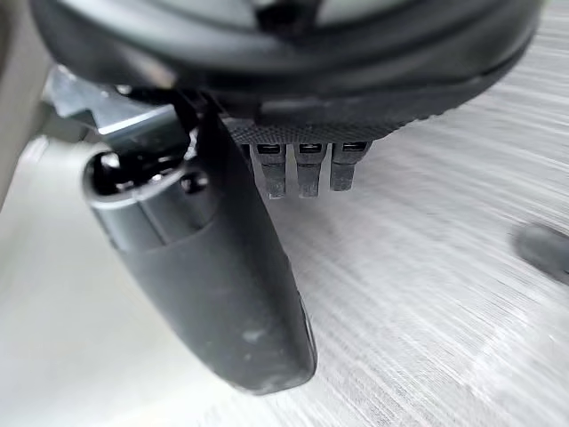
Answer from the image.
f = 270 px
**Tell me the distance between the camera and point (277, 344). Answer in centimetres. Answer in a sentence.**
That's 8 cm.

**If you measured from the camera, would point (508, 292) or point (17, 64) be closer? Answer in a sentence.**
Point (17, 64) sits closer.

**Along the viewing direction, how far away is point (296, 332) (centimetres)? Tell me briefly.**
Approximately 8 cm.

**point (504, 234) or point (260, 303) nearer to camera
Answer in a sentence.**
Point (260, 303) is in front.

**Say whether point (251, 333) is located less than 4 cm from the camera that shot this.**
nope

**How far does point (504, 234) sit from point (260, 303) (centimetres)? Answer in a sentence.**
It's about 59 cm.

